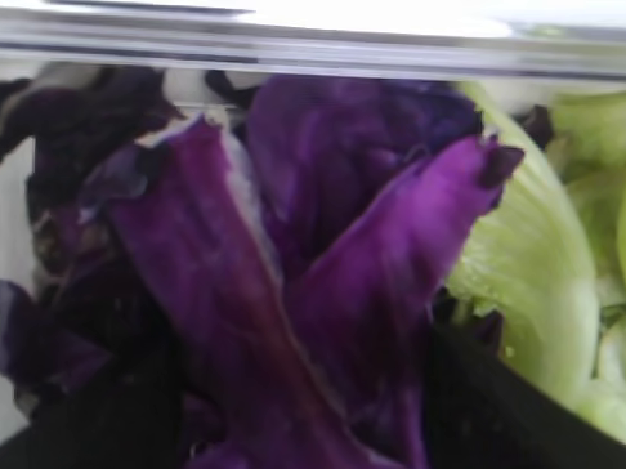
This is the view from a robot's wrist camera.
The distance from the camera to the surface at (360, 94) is 11.7 cm.
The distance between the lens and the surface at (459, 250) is 11.7 cm.
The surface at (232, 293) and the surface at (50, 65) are 4.6 cm apart.
